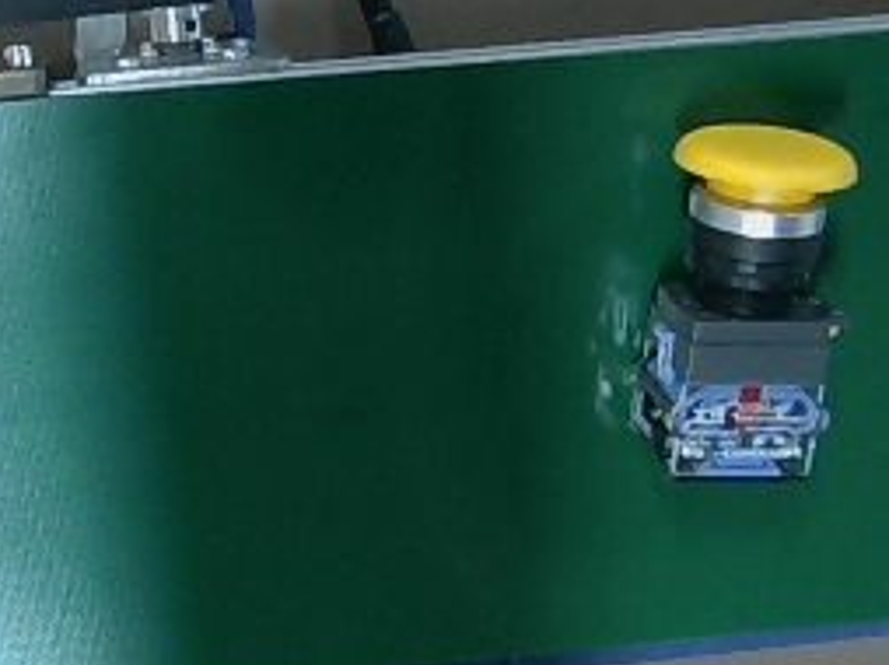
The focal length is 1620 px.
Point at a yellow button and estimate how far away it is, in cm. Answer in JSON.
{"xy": [747, 162], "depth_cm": 36.2}
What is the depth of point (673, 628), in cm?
40.6
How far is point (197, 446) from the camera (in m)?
0.386
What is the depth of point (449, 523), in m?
0.395
